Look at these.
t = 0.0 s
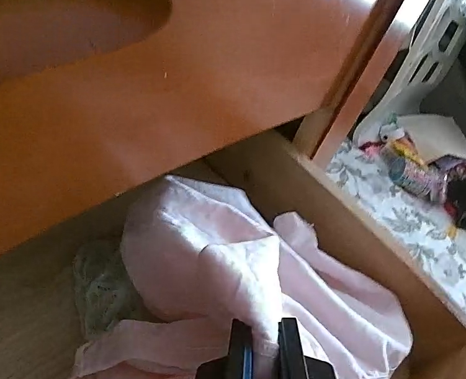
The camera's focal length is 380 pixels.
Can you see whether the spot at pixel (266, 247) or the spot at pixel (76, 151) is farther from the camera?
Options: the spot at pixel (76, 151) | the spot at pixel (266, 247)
the spot at pixel (266, 247)

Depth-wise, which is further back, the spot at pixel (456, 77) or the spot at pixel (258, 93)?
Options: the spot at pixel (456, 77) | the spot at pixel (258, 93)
the spot at pixel (456, 77)

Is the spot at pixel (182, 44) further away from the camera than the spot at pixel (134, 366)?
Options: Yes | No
No

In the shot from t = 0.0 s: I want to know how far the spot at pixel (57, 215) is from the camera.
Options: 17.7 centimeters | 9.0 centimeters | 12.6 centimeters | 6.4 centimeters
12.6 centimeters

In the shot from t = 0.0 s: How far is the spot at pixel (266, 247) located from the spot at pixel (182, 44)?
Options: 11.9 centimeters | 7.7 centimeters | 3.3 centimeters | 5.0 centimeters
7.7 centimeters

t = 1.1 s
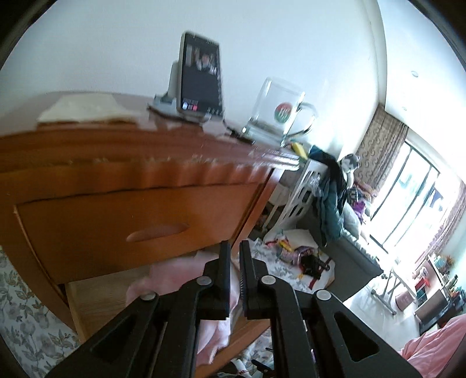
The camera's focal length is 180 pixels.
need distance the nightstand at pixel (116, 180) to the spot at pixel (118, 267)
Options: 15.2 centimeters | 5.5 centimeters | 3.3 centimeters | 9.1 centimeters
15.2 centimeters

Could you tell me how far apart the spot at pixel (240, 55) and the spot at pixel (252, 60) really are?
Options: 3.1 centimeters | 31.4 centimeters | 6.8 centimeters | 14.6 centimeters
6.8 centimeters

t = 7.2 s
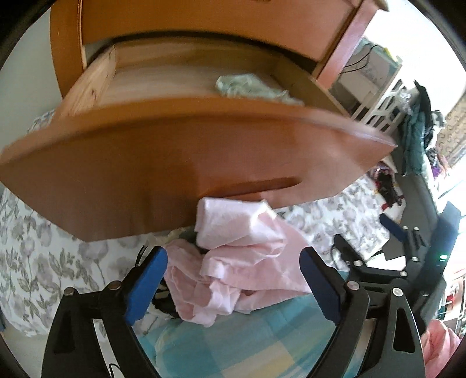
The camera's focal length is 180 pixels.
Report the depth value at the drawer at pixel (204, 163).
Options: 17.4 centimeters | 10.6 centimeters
10.6 centimeters

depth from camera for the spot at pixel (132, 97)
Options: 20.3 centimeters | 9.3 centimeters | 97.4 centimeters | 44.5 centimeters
20.3 centimeters

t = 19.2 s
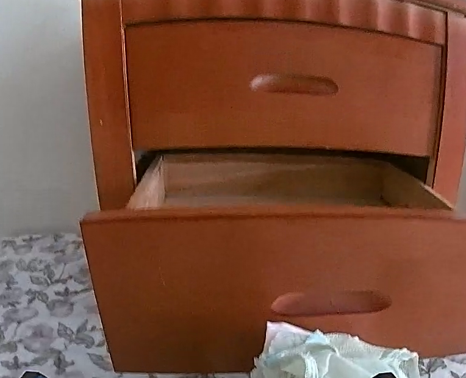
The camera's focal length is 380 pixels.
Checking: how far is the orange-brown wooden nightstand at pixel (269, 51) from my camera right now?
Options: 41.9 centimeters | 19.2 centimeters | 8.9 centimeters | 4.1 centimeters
41.9 centimeters

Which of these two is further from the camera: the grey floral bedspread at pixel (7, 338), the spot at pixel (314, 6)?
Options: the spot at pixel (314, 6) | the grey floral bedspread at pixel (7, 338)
the grey floral bedspread at pixel (7, 338)

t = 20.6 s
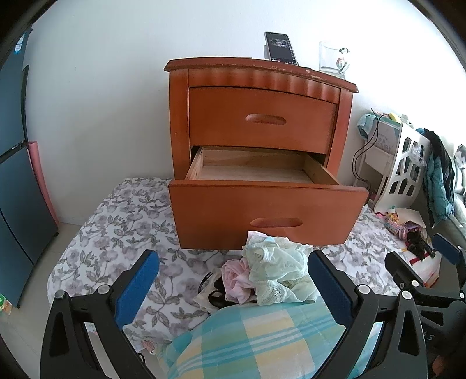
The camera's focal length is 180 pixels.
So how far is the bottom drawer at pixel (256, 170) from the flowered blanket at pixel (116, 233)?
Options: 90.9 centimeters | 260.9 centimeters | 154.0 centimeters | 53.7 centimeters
53.7 centimeters

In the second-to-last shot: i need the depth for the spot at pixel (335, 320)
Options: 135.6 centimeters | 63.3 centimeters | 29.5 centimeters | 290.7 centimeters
29.5 centimeters

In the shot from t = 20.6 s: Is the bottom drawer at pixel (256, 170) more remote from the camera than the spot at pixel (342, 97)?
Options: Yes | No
Yes

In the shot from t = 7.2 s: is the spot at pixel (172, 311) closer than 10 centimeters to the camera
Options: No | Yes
No

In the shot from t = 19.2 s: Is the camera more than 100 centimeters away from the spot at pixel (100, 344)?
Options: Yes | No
No

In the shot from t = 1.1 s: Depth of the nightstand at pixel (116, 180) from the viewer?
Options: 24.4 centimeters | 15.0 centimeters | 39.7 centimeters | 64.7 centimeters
15.0 centimeters

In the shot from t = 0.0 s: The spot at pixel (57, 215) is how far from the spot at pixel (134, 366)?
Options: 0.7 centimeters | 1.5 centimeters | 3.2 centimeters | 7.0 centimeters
7.0 centimeters

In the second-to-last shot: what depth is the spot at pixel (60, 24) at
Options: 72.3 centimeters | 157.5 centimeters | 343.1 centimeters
72.3 centimeters

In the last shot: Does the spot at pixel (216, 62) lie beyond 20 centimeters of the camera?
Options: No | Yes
Yes

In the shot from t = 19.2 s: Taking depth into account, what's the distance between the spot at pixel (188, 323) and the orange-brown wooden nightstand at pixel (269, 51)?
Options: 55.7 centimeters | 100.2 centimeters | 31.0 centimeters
31.0 centimeters

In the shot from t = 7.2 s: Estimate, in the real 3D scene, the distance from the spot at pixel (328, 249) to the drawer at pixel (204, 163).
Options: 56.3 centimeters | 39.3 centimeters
39.3 centimeters

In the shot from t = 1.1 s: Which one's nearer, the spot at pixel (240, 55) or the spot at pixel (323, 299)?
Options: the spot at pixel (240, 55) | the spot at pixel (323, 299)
the spot at pixel (323, 299)

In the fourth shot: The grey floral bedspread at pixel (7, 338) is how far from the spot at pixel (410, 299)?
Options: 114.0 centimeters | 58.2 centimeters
58.2 centimeters

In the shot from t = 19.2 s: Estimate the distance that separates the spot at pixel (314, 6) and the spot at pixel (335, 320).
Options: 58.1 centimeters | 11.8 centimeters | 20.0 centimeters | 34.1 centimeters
34.1 centimeters

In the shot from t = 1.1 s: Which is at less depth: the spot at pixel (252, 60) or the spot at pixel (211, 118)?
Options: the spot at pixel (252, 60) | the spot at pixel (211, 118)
the spot at pixel (211, 118)

